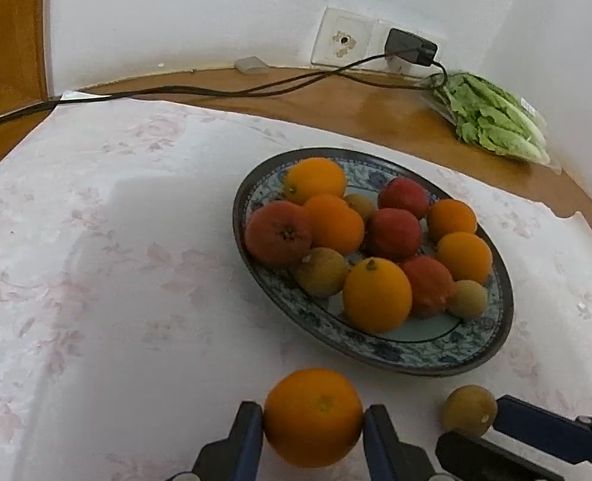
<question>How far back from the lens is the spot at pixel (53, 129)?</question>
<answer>0.253m.</answer>
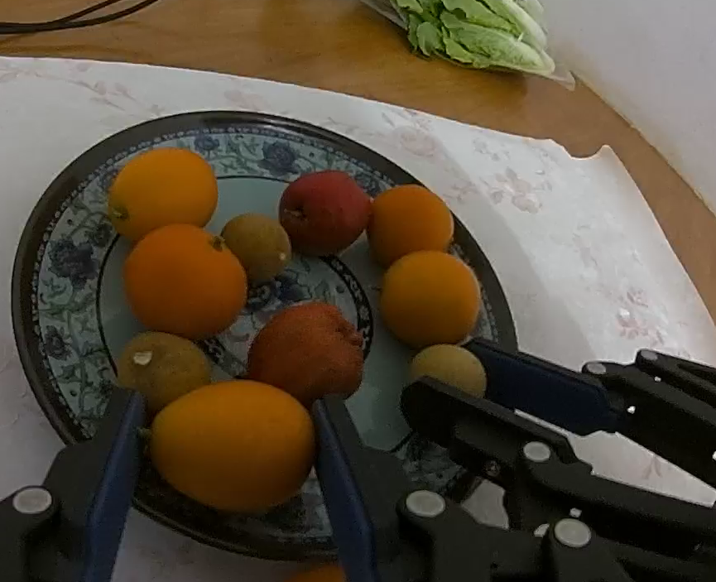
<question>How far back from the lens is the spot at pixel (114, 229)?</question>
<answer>0.158m.</answer>
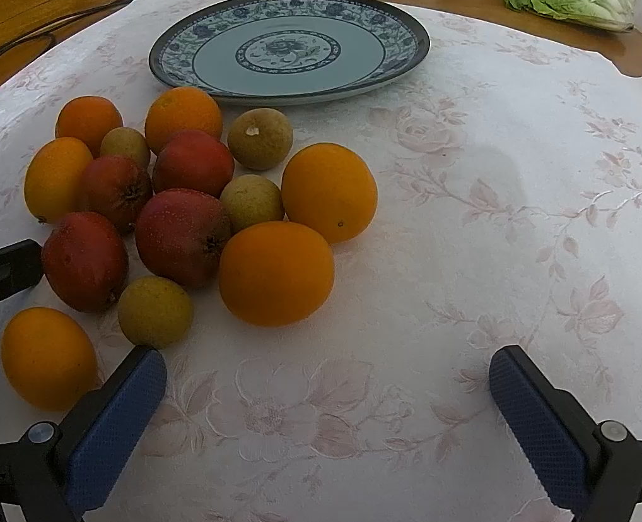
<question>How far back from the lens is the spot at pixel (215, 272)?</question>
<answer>0.124m.</answer>
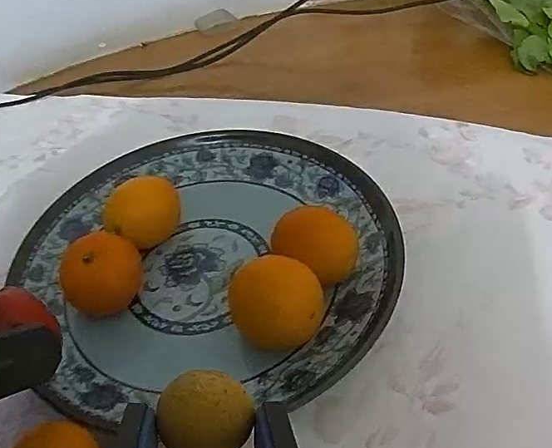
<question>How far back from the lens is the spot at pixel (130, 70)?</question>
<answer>0.426m.</answer>
